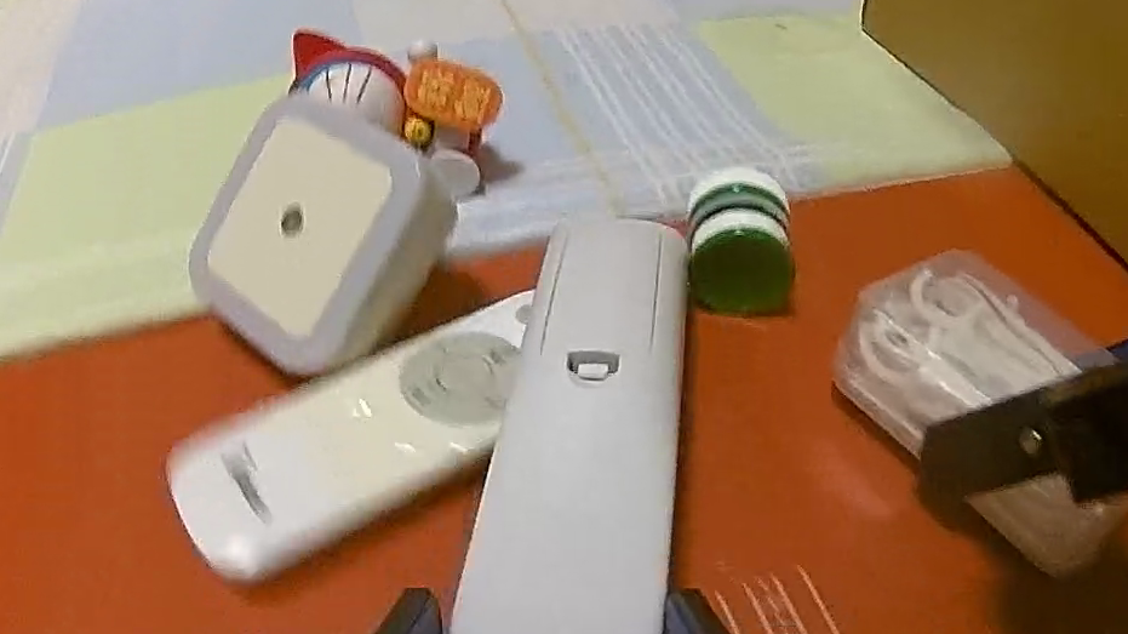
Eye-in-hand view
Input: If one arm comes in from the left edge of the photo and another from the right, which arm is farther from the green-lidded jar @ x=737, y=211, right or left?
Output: left
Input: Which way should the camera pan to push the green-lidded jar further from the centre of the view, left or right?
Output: left
